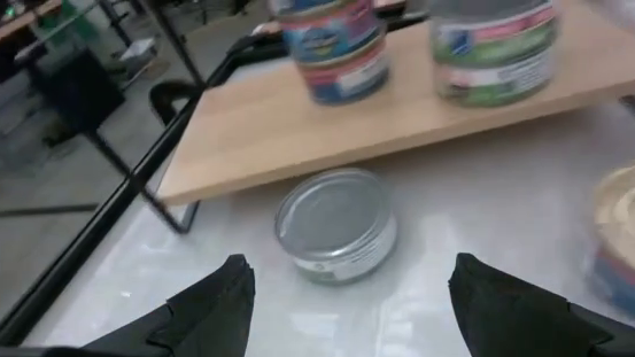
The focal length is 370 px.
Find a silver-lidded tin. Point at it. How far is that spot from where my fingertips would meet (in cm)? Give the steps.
Where the fingertips would meet: pixel (351, 274), depth ≈ 11.0 cm
Silver-lidded tin: pixel (334, 224), depth ≈ 26.0 cm
Forward = object depth - fingertip depth = 26.0 - 11.0 = 15.0 cm
Right of the fingertips ≈ 0.2 cm
Down from the fingertips ≈ -0.9 cm
Straight-line distance = √(forward² + right² + down²) = √(15.0² + 0.2² + (-0.9)²) = 15.0 cm
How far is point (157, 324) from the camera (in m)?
0.066
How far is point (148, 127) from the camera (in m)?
2.654
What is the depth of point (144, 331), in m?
0.063
